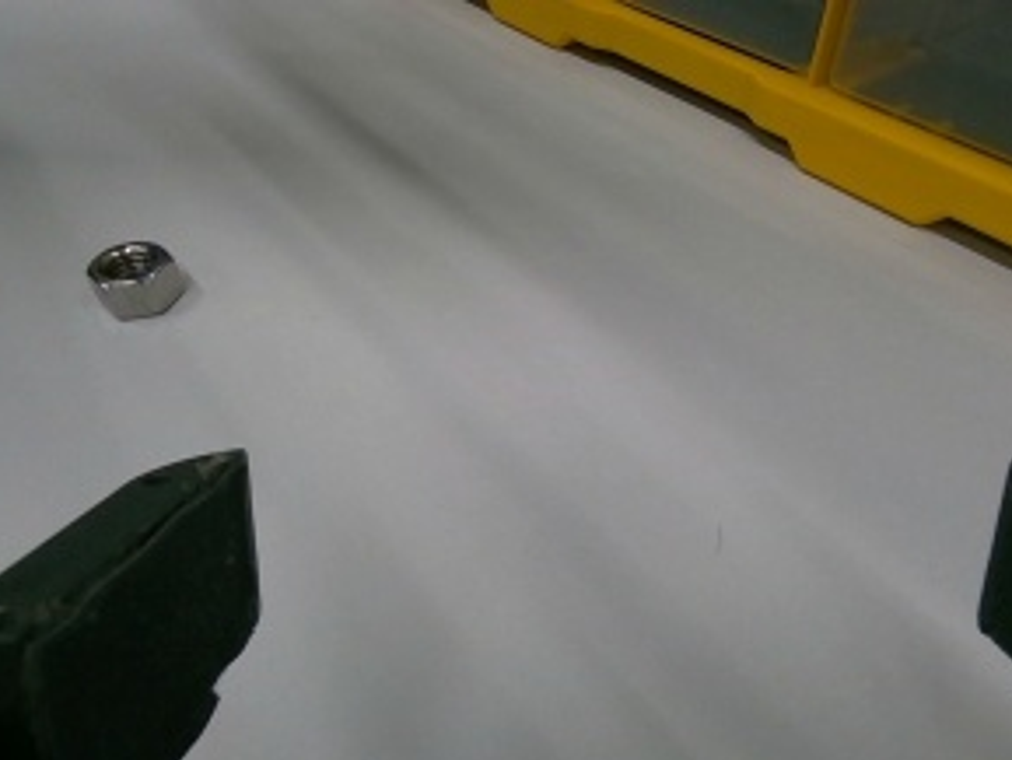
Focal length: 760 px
If this photo were printed across a two-page spread, which page would the small steel hex nut at pixel 138,278 be on, left or right?
Answer: Left
Is the pixel column number of the small steel hex nut at pixel 138,278 higher than that of the image's centre column?
Answer: No
